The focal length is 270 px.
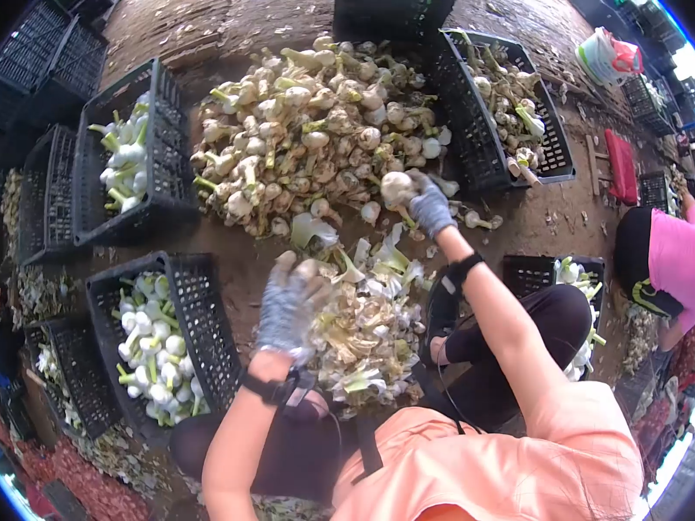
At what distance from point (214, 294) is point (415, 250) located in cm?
55.2

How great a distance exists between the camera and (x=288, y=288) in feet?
1.07

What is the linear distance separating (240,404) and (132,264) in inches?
16.30

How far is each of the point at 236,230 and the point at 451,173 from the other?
631 millimetres

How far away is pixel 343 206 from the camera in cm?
66.5

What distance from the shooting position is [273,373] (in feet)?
0.97

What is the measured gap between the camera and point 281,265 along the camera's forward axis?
387 mm

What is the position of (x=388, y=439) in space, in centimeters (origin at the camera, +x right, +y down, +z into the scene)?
(7.0, 30.0, 37.3)

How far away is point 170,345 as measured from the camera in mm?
491

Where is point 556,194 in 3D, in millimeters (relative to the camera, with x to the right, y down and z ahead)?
(829, -266, 797)

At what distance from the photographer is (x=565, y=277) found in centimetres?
55.3

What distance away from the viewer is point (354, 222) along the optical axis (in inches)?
26.66

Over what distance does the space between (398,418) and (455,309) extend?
1.204 feet

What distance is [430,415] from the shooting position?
0.40m

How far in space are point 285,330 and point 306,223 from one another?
346 millimetres

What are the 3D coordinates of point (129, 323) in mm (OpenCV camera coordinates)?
(-526, 150, 472)

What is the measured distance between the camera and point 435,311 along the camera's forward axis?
0.66 meters
